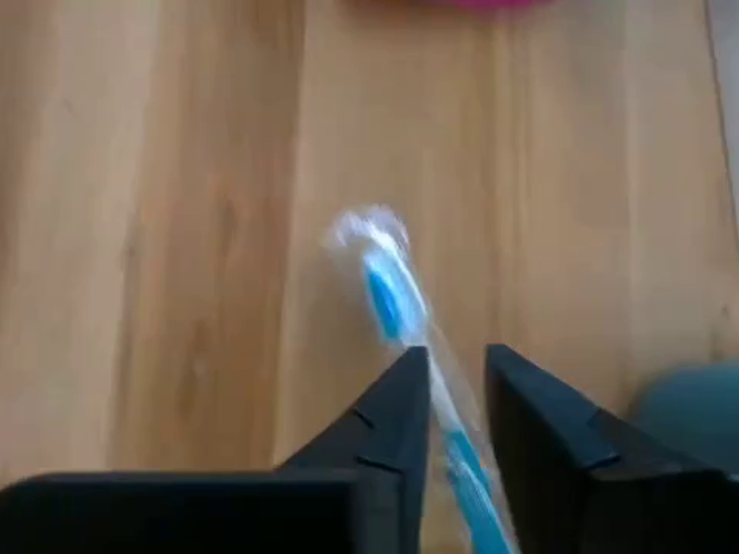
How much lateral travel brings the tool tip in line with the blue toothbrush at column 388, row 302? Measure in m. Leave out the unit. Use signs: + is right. -0.019
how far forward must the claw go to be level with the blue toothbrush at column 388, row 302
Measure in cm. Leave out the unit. 4.7
